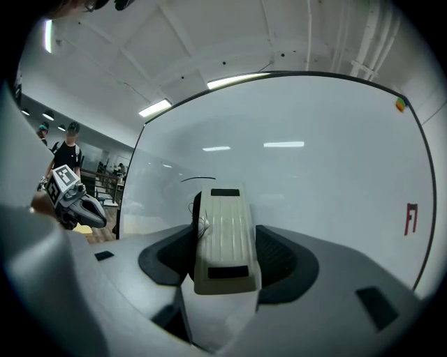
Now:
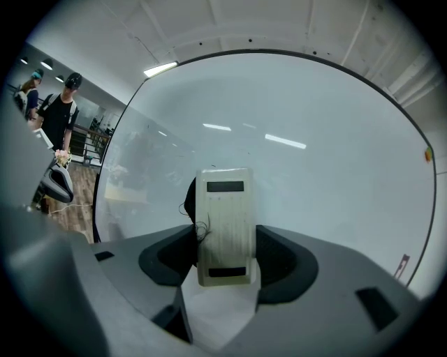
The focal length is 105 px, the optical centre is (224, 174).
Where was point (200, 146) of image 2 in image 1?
[201, 168]
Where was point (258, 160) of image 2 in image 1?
[239, 167]
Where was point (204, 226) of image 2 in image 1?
moved
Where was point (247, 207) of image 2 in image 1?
moved
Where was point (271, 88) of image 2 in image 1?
[238, 116]
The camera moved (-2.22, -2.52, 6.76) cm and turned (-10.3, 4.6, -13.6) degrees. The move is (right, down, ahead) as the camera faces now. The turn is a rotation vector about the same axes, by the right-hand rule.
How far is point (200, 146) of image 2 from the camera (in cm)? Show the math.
Same point in image 1: (201, 168)
Lens distortion: small
Corrected for the turn = (201, 168) rotated by (10.3, -4.6, 13.6) degrees = (196, 142)
Parallax in x = 196 - 200 = -4 px, too small to triangulate
Depth by eye ≈ 14.9 cm
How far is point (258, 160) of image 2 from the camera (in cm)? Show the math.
Same point in image 1: (239, 167)
Lens distortion: small
Corrected for the turn = (239, 167) rotated by (10.3, -4.6, 13.6) degrees = (234, 151)
Parallax in x = 234 - 258 = -24 px
Pixels from centre = 234 - 224 = 10 px
Depth = (focal length * move right - pixels from centre * move ahead) / parallax = (105 * (-2.22) - 10 * 6.76) / (-24) = (-233.1 - 67.6) / (-24) = -300.7 / (-24) = 12.5 cm
